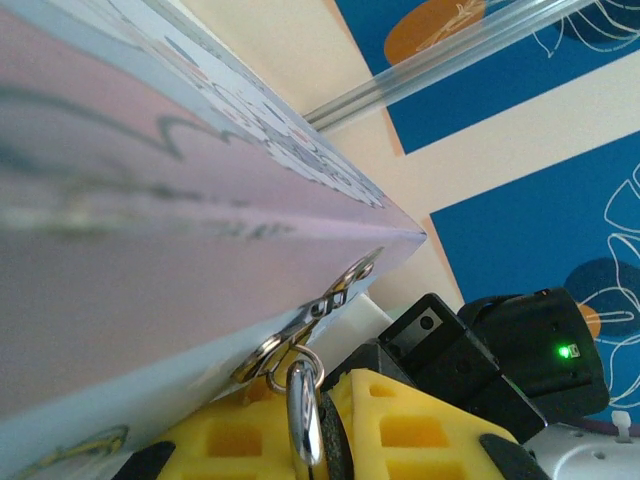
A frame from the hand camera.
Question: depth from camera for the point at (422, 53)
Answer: Maybe 64.1 centimetres.

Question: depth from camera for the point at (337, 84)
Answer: Maybe 65.3 centimetres.

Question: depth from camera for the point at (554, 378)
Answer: Maybe 21.1 centimetres.

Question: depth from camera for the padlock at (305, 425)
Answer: Maybe 6.4 centimetres.

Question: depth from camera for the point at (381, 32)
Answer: Maybe 56.7 centimetres.

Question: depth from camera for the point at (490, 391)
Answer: Maybe 16.1 centimetres.

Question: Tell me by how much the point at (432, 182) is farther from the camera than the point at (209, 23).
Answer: 20.2 centimetres, approximately.

